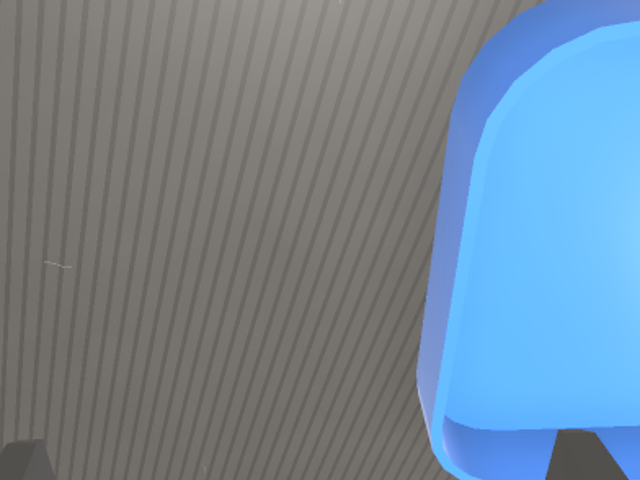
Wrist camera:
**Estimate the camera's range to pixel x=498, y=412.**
495 mm.

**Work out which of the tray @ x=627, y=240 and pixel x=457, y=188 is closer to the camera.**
Pixel x=457, y=188.

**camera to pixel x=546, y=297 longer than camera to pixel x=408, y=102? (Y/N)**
Y.

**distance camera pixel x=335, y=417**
492 mm.

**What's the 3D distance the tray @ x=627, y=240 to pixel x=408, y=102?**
160 mm.

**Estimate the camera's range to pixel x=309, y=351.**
454 mm.

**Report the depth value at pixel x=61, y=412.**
470 mm.

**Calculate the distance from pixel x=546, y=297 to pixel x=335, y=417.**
162 mm.

